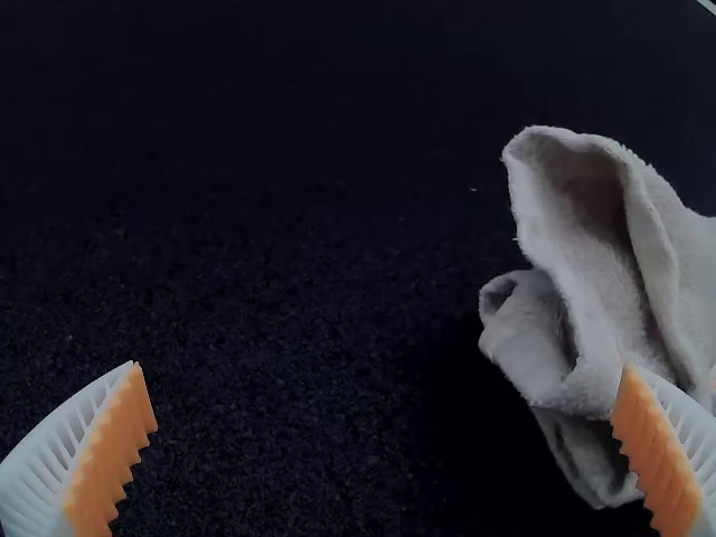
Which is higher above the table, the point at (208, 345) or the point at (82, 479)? The point at (82, 479).
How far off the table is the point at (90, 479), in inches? ~2.5 inches.
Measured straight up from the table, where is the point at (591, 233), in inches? ~2.2 inches.
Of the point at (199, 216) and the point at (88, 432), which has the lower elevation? The point at (199, 216).
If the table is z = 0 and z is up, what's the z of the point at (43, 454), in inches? ~2.6 inches.
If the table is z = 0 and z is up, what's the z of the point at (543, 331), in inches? ~1.4 inches.
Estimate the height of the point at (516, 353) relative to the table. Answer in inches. ~1.3 inches.
